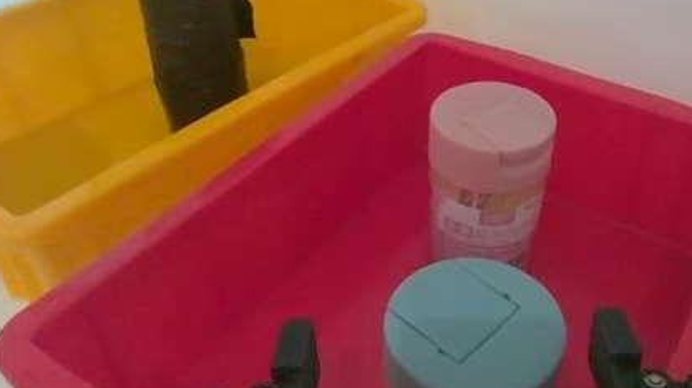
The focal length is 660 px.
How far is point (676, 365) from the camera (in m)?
0.179
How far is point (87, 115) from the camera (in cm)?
37.2
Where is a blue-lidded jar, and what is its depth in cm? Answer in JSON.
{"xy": [475, 342], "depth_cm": 16.9}
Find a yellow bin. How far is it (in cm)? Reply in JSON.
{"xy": [45, 151], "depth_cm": 34.9}
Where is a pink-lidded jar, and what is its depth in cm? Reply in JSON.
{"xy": [490, 176], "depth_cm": 24.0}
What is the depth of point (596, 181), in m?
0.317
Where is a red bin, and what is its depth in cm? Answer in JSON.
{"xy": [130, 362], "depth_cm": 22.1}
